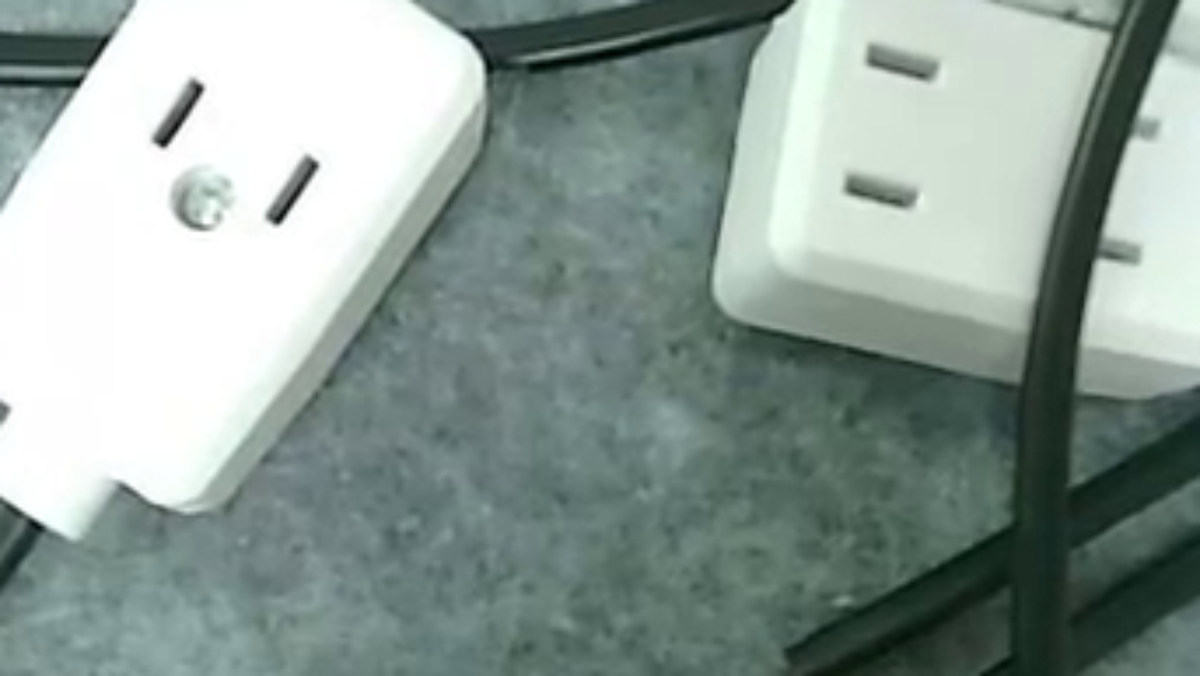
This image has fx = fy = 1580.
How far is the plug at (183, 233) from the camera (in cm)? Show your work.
True span ≈ 2.6 cm
Edges: (43, 140), (345, 342)
Span in the image = √((345 - 43)² + (342 - 140)²) = 363 px
Depth = focal length · true span / span in the image = 1580 · 2.6 / 363 = 11.3 cm
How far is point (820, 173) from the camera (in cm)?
12.1
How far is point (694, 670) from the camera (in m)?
0.133
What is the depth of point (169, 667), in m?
0.130
